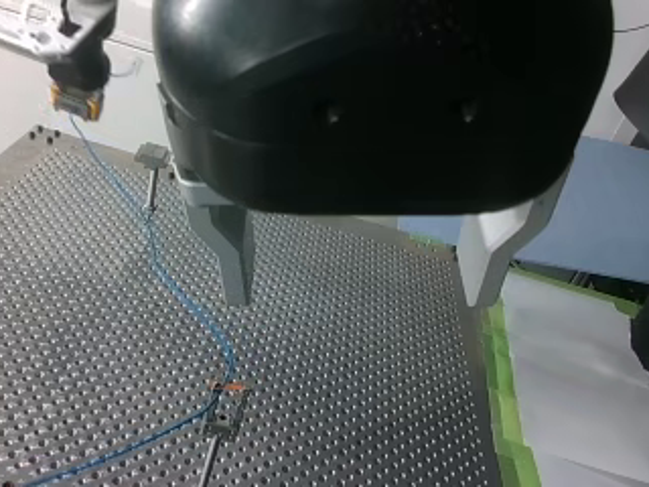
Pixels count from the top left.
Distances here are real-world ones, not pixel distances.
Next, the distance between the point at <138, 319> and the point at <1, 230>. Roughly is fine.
distance from the point at <138, 319> to the point at <1, 230> is roughly 24 centimetres
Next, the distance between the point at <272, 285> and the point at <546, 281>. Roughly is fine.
distance from the point at <272, 285> to the point at <546, 281> is roughly 55 centimetres
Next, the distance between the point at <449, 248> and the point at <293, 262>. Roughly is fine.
distance from the point at <449, 248> to the point at <293, 262> is roughly 33 centimetres
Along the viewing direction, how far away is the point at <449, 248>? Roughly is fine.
The camera sees the point at <449, 248> at a depth of 114 centimetres.
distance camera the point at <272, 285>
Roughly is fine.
The camera is separated from the point at <272, 285> by 90 centimetres.
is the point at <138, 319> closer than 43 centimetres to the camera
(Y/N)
N.
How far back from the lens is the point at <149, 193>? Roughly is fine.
The point at <149, 193> sits 97 centimetres from the camera.
